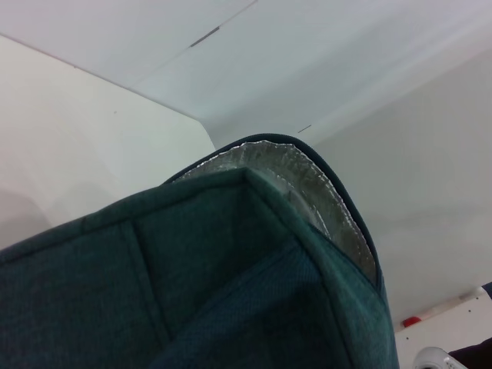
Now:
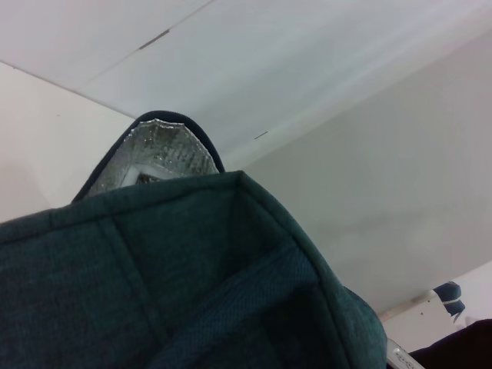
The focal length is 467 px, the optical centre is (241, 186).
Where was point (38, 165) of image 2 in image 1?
[99, 160]
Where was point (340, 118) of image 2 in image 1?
[386, 110]
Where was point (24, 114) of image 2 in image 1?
[85, 111]
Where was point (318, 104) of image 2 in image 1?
[363, 97]
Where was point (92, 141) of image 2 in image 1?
[145, 136]
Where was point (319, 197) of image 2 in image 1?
[363, 191]
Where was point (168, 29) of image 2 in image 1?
[218, 26]
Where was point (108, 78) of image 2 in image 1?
[159, 75]
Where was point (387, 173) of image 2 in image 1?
[434, 166]
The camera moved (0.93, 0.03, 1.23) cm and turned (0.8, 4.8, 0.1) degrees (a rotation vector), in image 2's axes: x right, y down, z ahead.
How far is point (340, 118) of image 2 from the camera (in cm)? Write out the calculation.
Match in image 1: (386, 110)
Lens distortion: small
Without the rotation = (386, 110) rotated by (-0.8, -4.8, -0.1) degrees = (344, 118)
Parallax in x = 344 - 340 = 4 px, too small to triangulate
Depth ≈ 139.7 cm
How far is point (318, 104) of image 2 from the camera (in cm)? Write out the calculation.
Match in image 1: (363, 97)
Lens distortion: small
Without the rotation = (363, 97) rotated by (-0.8, -4.8, -0.1) degrees = (322, 105)
Parallax in x = 322 - 318 = 4 px, too small to triangulate
Depth ≈ 119.5 cm
